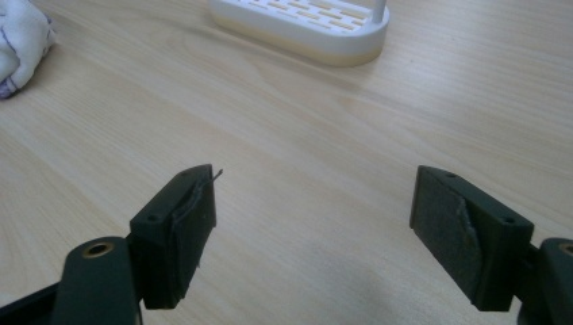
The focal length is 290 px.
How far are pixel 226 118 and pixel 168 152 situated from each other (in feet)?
0.142

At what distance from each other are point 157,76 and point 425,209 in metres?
0.216

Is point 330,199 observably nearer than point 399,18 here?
Yes

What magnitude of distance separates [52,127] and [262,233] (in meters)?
0.172

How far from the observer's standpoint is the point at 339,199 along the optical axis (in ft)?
0.514

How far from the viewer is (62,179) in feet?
0.581

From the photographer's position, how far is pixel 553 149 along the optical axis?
0.545 feet

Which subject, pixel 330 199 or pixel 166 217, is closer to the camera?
pixel 166 217

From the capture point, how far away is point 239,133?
0.622 feet

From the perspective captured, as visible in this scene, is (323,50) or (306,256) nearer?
(306,256)

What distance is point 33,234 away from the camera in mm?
156

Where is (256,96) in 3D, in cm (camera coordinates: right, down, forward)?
(-2.1, -4.6, 20.9)

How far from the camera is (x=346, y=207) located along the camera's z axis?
154 mm

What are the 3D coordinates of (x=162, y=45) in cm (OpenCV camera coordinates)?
(-10.8, -10.2, 25.6)

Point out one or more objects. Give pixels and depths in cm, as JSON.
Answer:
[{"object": "cloth", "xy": [20, 41], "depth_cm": 21.9}]

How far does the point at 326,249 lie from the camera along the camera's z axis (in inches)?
5.56

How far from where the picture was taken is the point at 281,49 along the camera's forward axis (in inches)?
9.45

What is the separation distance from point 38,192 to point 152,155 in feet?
0.220
